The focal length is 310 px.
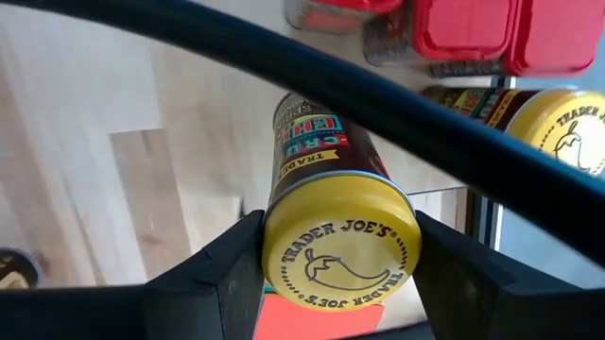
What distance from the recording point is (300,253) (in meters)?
0.09

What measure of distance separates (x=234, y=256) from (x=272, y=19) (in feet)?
0.61

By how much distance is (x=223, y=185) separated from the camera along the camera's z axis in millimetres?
270

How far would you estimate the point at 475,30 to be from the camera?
139 mm

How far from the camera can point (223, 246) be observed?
3.01 inches

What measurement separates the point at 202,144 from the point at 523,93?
0.22 meters

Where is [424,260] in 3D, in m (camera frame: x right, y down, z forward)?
(0.033, 0.025, 0.087)

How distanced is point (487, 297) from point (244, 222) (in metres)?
0.07

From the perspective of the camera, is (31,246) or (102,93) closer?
(102,93)

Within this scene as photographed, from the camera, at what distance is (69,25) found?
221 millimetres

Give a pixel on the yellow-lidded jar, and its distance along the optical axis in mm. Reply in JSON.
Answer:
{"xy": [336, 222], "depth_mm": 83}

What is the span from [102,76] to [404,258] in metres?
0.26

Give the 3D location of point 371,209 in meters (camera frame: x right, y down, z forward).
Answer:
(0.017, 0.010, 0.083)

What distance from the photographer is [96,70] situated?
9.11 inches

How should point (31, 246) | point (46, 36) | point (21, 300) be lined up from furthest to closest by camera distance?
point (31, 246) → point (46, 36) → point (21, 300)

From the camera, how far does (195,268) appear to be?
2.56 inches

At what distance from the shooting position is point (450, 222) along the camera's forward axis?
0.32m

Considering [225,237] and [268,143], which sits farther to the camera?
[268,143]
